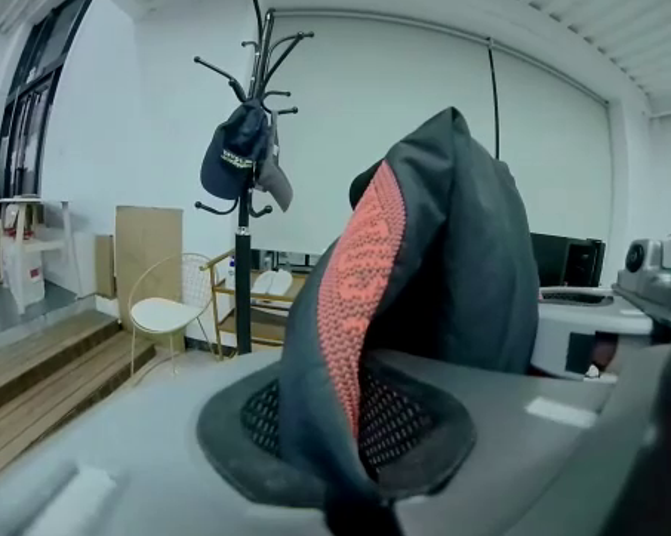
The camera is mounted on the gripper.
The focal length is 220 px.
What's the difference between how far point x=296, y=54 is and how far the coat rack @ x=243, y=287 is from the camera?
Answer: Point x=296, y=54 is farther from the camera than the coat rack @ x=243, y=287 by 45.1 centimeters.
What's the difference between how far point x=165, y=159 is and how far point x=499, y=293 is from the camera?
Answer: Point x=165, y=159 is farther from the camera than point x=499, y=293 by 102.8 centimeters.
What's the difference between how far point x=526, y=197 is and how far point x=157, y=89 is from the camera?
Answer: Point x=526, y=197 is farther from the camera than point x=157, y=89 by 40.2 centimeters.
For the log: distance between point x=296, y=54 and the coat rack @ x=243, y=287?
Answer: Straight-line distance, point x=296, y=54 to the coat rack @ x=243, y=287: 162.3 centimeters.
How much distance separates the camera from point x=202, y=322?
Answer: Looking through the camera, point x=202, y=322 is about 135.3 centimeters away.
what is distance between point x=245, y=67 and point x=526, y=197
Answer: The vector from point x=245, y=67 to point x=526, y=197 has a length of 223.7 centimeters.
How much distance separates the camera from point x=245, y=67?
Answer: The camera's distance to point x=245, y=67 comes out to 98.3 centimeters.
